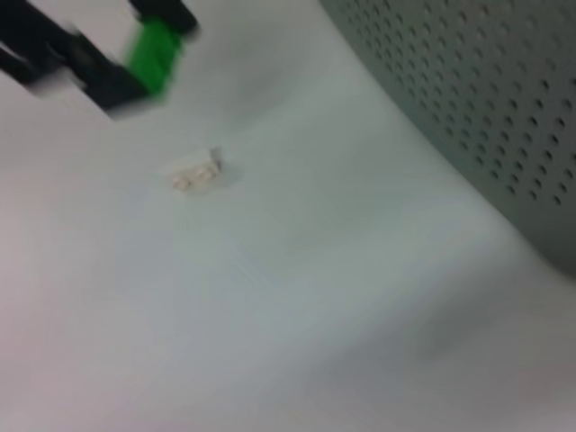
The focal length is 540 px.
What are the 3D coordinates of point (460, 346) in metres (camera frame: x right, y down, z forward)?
(0.077, 0.059, 0.253)

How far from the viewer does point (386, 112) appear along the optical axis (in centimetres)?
31.9

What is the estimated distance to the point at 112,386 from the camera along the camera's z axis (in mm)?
283

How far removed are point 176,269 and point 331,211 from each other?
9.2 centimetres

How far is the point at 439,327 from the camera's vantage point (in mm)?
259

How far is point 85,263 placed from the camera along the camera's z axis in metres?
0.321

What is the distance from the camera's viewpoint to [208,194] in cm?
32.2

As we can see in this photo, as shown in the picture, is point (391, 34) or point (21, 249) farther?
point (21, 249)

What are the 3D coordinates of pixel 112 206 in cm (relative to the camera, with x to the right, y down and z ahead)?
(-11.0, -0.8, 33.4)

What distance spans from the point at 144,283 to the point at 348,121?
150mm

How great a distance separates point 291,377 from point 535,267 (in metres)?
0.128

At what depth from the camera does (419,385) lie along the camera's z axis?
250 millimetres

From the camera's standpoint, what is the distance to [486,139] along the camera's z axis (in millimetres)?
231

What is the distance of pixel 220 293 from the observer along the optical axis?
0.960ft

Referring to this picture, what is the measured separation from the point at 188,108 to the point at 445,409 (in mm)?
235

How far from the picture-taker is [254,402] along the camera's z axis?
0.863 ft

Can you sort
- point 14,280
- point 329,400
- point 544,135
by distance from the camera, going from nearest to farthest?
1. point 544,135
2. point 329,400
3. point 14,280

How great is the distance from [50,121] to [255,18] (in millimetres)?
157

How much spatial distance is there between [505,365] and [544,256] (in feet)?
0.182

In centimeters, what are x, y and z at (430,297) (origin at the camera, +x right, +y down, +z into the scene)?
(6.7, 3.8, 26.6)

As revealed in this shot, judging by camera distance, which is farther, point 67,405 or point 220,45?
point 220,45

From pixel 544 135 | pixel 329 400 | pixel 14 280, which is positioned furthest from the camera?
pixel 14 280

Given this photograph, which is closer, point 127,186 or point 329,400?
point 329,400
